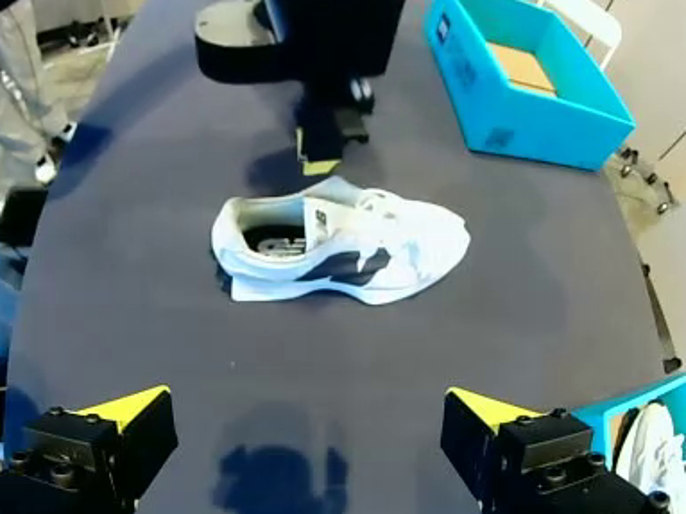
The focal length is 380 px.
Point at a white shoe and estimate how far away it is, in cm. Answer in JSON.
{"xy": [369, 246], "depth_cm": 36.2}
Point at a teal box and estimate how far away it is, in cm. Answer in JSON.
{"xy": [574, 126], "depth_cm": 46.2}
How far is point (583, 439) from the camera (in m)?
0.062
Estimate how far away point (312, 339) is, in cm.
40.8
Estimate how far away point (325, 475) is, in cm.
34.6
